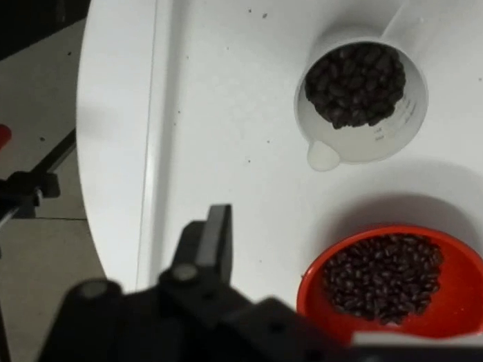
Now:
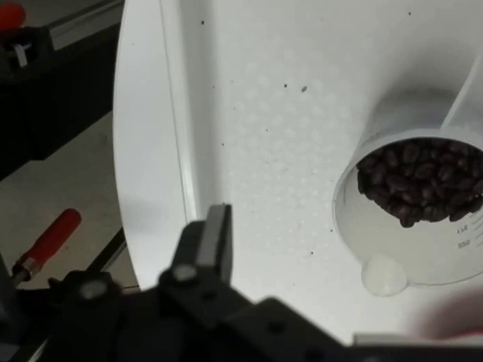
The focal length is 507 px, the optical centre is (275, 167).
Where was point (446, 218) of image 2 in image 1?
[366, 123]
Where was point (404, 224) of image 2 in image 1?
[335, 126]
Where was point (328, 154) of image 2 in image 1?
[276, 74]
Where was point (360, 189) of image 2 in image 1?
[307, 94]
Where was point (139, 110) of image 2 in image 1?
[113, 19]
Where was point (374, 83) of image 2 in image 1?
[321, 18]
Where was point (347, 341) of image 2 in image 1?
[267, 244]
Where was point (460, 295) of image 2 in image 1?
[362, 202]
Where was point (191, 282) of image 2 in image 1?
on the gripper
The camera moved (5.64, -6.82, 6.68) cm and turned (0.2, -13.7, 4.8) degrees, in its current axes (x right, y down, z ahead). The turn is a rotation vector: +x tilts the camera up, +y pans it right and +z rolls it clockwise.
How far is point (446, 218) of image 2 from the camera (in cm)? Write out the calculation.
In image 1: (366, 123)
Lens distortion: small
With the camera's turn undone = (366, 123) rotated by (-0.2, 13.7, -4.8) degrees = (495, 108)
Parallax in y = 108 - 218 = -110 px
Pixels from centre = 108 - 167 = -59 px
Depth = (focal length * move down - pixels from centre * move ahead) / parallax = (507 * (-6.82) - (-59) * 6.68) / (-110) = (-3457.74 - (-394.12)) / (-110) = -3063.62 / (-110) = 27.9 cm
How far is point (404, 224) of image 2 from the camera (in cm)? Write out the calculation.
In image 1: (335, 126)
Lens distortion: small
With the camera's turn undone = (335, 126) rotated by (-0.2, 13.7, -4.8) degrees = (460, 115)
Parallax in y = 115 - 224 = -109 px
Pixels from centre = 115 - 167 = -52 px
Depth = (focal length * move down - pixels from centre * move ahead) / parallax = (507 * (-6.82) - (-52) * 6.68) / (-109) = (-3457.74 - (-347.36)) / (-109) = -3110.38 / (-109) = 28.5 cm
